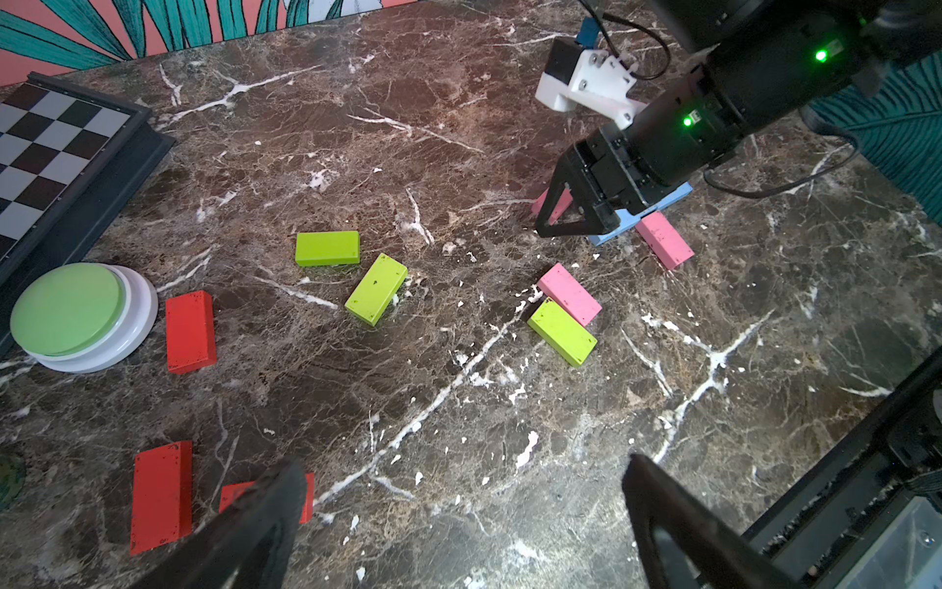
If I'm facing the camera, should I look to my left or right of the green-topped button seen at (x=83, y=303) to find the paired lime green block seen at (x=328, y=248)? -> left
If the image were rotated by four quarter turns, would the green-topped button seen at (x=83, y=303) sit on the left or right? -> left
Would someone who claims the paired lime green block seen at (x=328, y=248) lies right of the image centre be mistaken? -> yes
